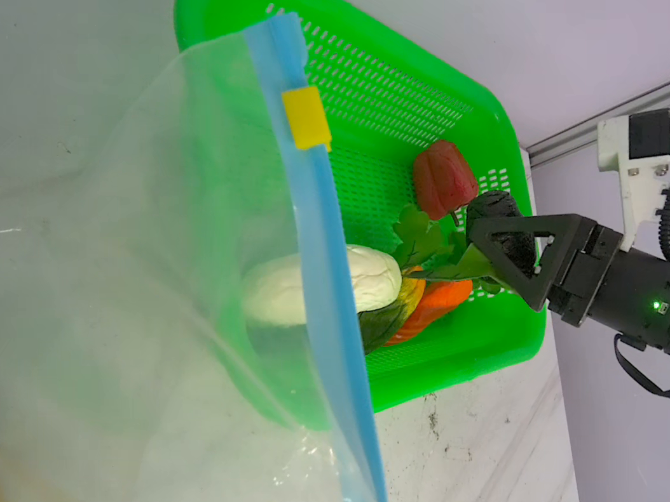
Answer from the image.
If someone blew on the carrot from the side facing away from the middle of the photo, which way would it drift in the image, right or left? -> Left.
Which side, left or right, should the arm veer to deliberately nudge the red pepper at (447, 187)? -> Right.
